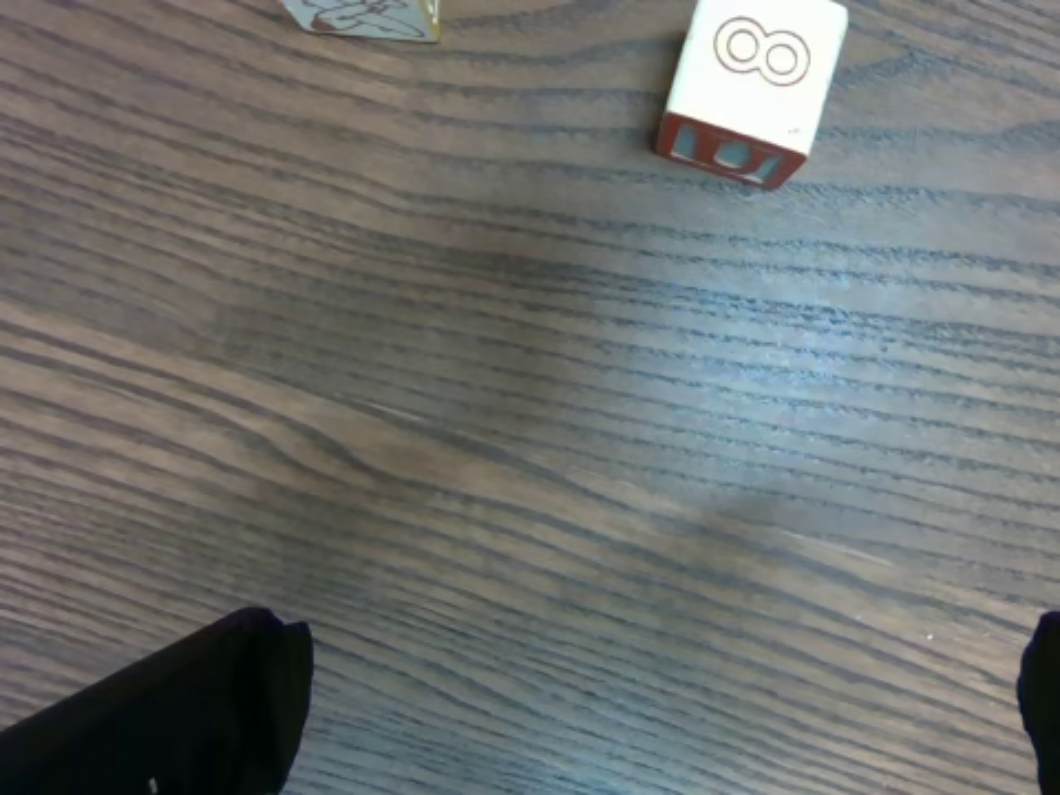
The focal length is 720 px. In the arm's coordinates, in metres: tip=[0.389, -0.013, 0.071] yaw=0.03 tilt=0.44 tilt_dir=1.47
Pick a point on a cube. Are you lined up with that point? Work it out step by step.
Cube: pixel (760, 51)
Where the gripper would land: (614, 535)
Gap right in the picture ≈ 0.027 m
Gap up in the picture ≈ 0.103 m
Picture right, in the arm's axes = (cos(yaw), sin(yaw)) = (cos(0.03), sin(0.03)) = (1.000, 0.030)
Picture up, in the arm's axes = (-sin(yaw), cos(yaw)) = (-0.030, 1.000)
Move = gap right × picture right + gap up × picture up = 0.027 × (1.000, 0.030) + 0.103 × (-0.030, 1.000) = (0.024, 0.104) m
Target = tip + move = (0.389, -0.013) + (0.024, 0.104) = (0.413, 0.091) m
Length of the move = √(0.024² + 0.104²) = 0.107 m
Lined up (within 0.02 m)? 0.107 ≥ 0.02, so no
